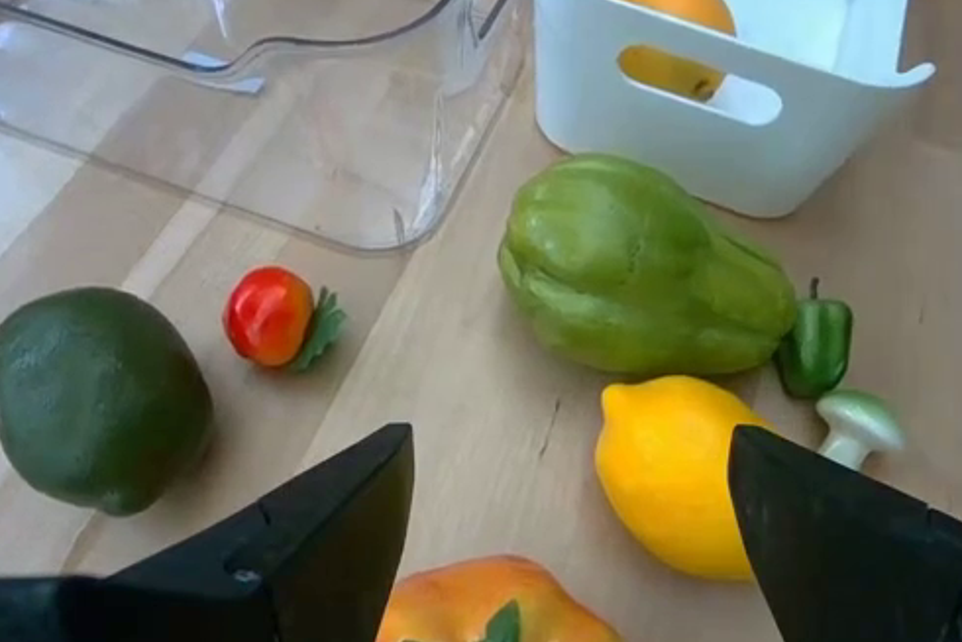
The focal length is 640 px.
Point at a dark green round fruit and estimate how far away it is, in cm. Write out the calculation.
Position in the image: (95, 395)
Opposite edges: (45, 298), (149, 505)
Size in pixels = √((149 − 45)² + (505 − 298)²) = 232 px
True size ≈ 6.8 cm
Depth = focal length × true size / size in pixels = 640 × 6.8 / 232 = 18.8 cm
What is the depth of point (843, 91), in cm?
19.6
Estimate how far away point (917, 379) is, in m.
0.241
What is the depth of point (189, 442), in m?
0.189
